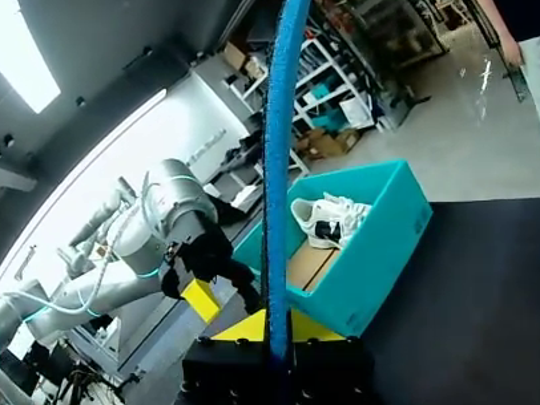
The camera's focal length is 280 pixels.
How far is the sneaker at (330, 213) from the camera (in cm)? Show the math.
True size ≈ 11.9 cm
Opposite edges: (330, 195), (330, 247)
Size in pixels = 247 − 195 = 52 px
Depth = focal length × true size ÷ size in pixels = 280 × 11.9 ÷ 52 = 64.1 cm
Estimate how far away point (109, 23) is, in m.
2.490
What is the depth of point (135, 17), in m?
2.815
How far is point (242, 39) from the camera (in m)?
4.007
